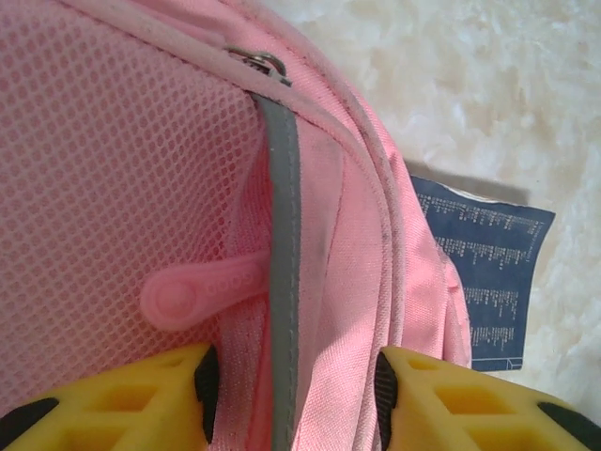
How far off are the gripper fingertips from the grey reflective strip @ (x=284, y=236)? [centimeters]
3.4 cm

